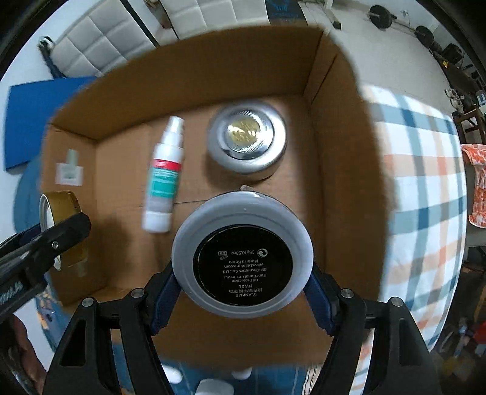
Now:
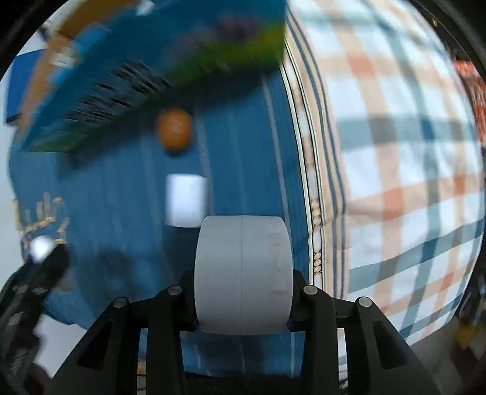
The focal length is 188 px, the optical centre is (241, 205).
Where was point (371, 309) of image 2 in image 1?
on the gripper
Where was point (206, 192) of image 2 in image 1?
hidden
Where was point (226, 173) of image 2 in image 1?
hidden
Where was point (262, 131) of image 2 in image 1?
hidden
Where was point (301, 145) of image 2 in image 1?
hidden
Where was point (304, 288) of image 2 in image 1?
on the gripper
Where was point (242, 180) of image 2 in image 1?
hidden
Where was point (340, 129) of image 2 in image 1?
hidden
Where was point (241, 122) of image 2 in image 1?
hidden
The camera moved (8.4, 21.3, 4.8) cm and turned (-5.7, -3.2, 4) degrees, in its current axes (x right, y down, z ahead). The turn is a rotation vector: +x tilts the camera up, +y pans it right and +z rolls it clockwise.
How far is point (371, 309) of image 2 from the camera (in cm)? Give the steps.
Same point in image 1: it moves with the camera, so can't triangulate
Depth ≈ 6.0 cm
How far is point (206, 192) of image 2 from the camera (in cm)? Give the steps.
Same point in image 1: hidden, so can't triangulate
Depth ≈ 17.6 cm
